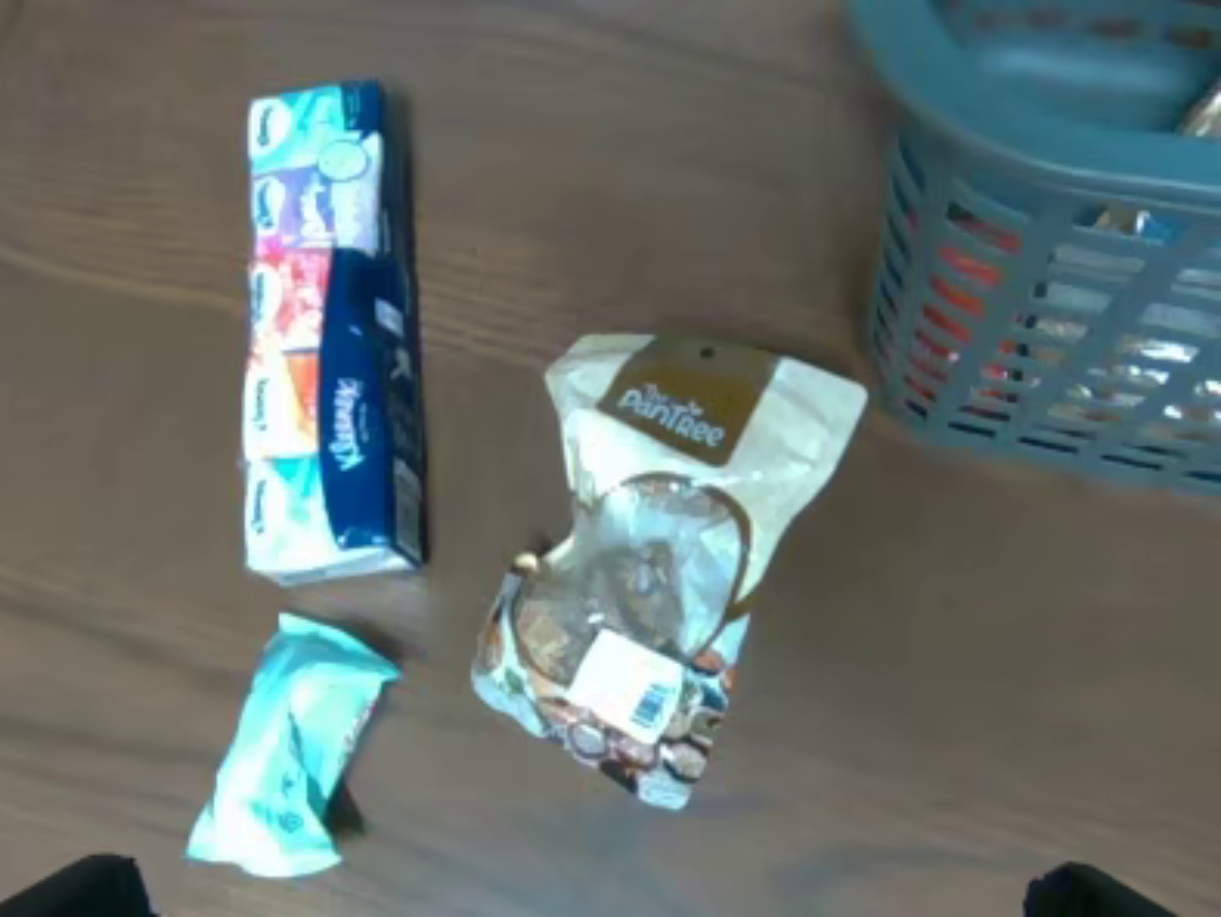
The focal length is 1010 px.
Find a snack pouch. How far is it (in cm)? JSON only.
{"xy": [711, 422], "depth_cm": 46.9}
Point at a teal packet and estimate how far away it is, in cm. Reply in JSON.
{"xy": [323, 676], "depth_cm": 46.0}
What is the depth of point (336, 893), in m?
0.479
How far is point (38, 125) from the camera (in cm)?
61.9
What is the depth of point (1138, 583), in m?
0.480
